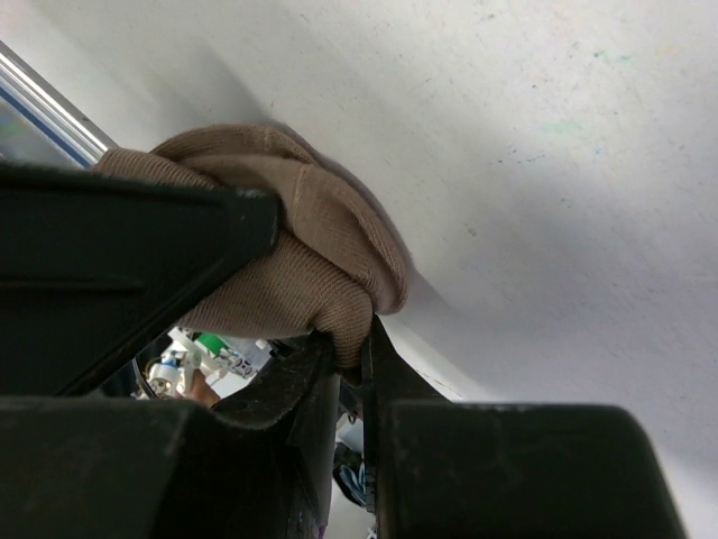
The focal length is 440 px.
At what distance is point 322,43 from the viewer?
0.265 feet

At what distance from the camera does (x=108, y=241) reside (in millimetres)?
92

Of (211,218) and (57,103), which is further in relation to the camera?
(57,103)

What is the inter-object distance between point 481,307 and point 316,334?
0.045 meters

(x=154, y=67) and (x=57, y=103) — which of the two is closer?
(x=154, y=67)

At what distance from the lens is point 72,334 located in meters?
0.090

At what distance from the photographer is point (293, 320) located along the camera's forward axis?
0.120 meters

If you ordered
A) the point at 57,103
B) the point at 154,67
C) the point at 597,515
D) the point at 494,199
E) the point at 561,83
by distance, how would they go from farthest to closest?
1. the point at 57,103
2. the point at 154,67
3. the point at 494,199
4. the point at 561,83
5. the point at 597,515

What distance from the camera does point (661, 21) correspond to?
0.047 metres

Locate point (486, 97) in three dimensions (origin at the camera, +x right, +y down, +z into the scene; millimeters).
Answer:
(18, -26, 68)

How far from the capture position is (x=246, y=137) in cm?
11.4

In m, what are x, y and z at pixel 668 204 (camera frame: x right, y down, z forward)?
(0.043, -0.009, 0.063)

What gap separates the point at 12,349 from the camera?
8.6 cm

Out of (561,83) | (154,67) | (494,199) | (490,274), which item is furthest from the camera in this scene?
(154,67)

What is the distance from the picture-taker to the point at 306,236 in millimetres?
114

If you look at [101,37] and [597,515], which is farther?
[101,37]

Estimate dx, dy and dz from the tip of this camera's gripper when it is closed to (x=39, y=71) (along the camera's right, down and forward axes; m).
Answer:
(-0.149, -0.110, 0.056)

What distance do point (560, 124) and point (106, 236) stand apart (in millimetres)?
89

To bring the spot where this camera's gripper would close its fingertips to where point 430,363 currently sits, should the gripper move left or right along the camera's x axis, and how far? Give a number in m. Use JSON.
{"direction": "right", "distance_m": 0.031}

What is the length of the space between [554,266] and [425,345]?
0.086m

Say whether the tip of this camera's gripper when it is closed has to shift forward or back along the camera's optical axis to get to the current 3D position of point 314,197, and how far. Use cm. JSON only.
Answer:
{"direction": "back", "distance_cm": 3.9}

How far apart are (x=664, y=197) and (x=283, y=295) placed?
87 millimetres

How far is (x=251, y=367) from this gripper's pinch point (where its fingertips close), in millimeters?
630

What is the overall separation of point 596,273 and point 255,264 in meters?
0.079

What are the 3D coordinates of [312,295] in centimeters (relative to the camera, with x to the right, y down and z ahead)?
(-1.5, 0.8, 11.8)

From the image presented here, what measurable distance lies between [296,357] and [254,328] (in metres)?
0.023

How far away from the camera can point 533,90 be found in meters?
0.062
